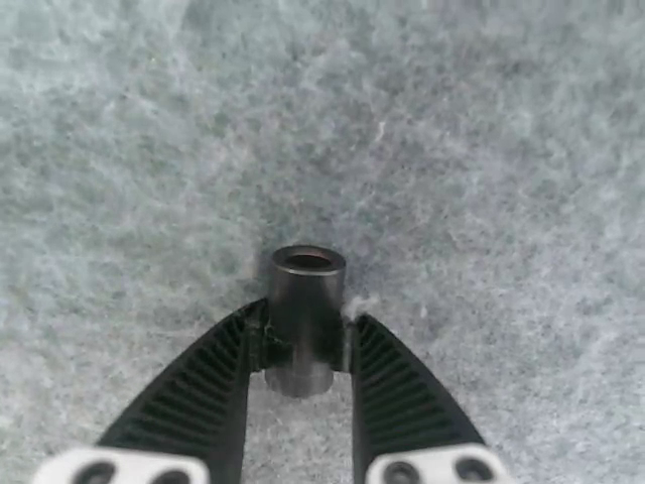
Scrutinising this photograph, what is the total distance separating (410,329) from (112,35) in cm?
10.7

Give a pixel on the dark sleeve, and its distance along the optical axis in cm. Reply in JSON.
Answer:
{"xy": [307, 292], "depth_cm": 10.5}

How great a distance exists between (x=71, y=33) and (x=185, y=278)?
0.211 feet

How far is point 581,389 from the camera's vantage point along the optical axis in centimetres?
14.2

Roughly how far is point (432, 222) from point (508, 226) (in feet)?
0.068

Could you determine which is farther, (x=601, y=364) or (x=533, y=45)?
(x=601, y=364)

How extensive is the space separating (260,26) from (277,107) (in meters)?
0.018

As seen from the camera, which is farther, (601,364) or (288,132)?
(601,364)

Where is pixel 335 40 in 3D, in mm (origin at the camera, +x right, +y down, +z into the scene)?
(1, -47, 106)

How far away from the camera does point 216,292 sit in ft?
0.412

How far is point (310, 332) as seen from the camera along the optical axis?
0.109 meters

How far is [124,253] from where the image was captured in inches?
4.76

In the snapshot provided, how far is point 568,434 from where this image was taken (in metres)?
0.148

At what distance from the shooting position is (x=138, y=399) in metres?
0.087

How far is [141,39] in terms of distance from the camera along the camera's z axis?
105 millimetres

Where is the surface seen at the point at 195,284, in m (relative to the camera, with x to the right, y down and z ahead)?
(-0.038, 0.012, 0.125)

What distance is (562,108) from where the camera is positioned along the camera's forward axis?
0.368ft

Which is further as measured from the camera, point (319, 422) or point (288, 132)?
point (319, 422)
